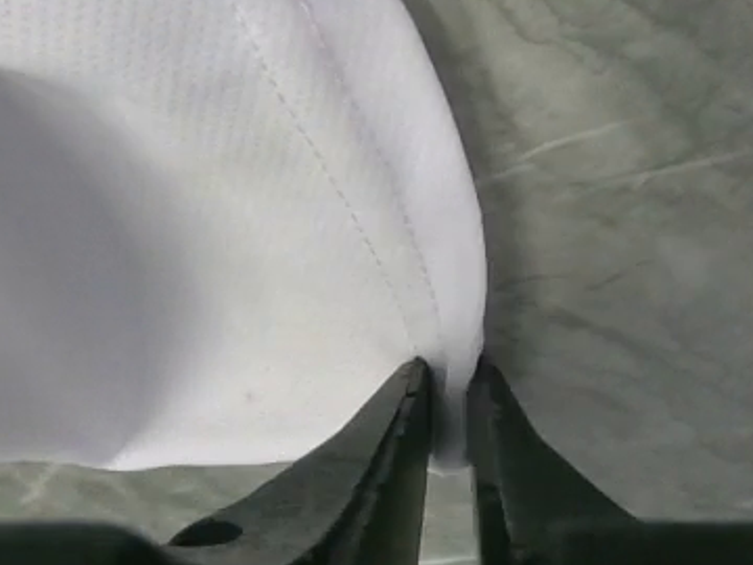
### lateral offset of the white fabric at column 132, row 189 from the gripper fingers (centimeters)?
left by 4.4

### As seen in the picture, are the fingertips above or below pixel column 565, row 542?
above

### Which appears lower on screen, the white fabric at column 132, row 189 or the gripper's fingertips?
the gripper's fingertips

